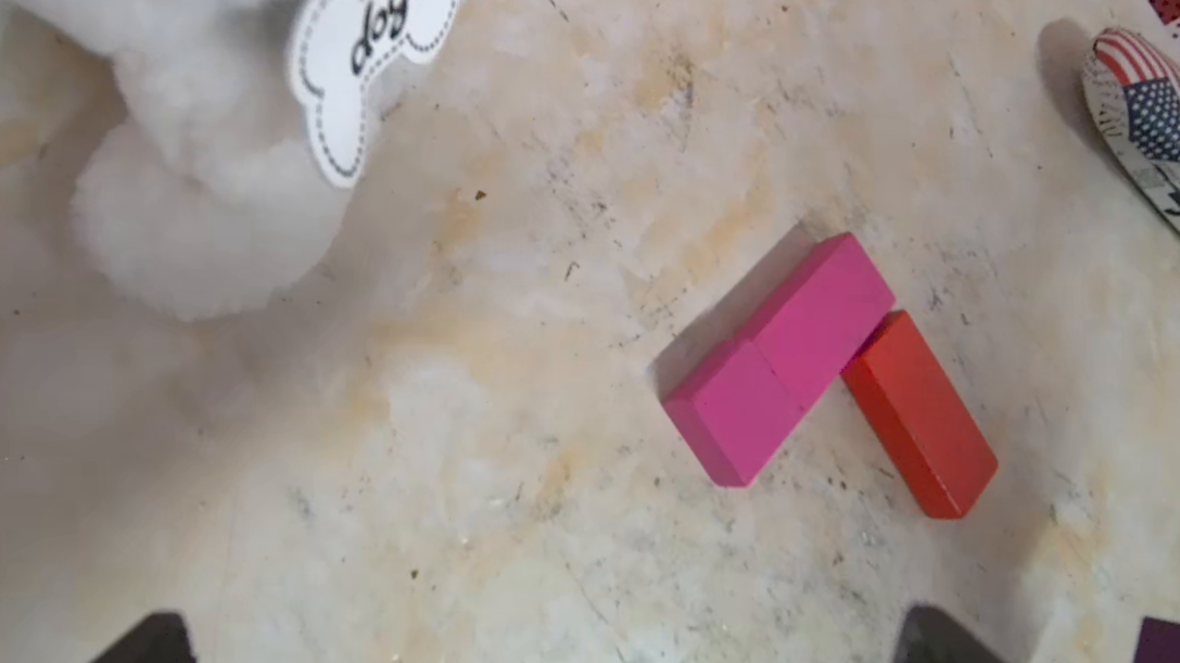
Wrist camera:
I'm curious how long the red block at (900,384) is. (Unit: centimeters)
6
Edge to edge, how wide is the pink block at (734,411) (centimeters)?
3
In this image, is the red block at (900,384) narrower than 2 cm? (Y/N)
N
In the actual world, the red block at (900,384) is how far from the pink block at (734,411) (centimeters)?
7
